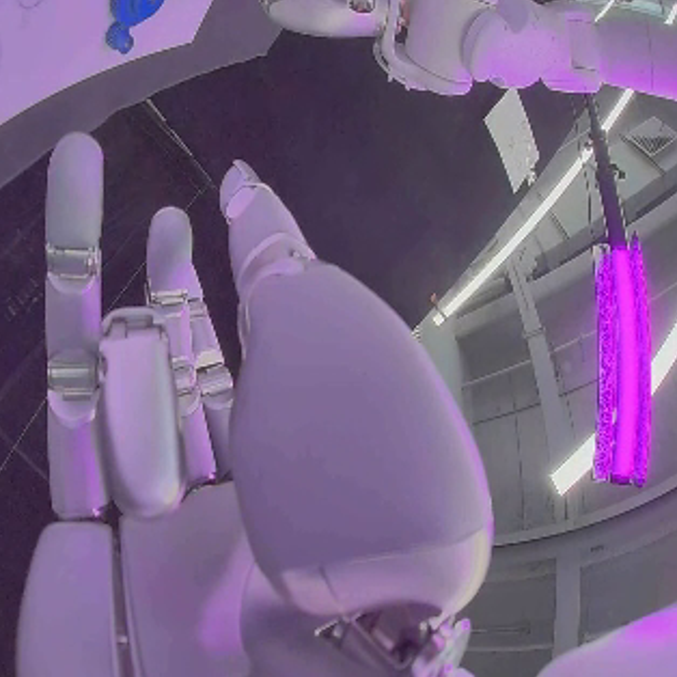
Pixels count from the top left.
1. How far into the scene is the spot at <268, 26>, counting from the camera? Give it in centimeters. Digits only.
47.6
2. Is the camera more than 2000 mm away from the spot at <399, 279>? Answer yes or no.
no
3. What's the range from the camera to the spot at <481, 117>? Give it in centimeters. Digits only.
97.1
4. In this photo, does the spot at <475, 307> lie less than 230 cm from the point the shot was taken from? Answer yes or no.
no
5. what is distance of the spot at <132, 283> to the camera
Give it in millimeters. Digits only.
648
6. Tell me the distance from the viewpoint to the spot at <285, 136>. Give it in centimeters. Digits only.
90.5
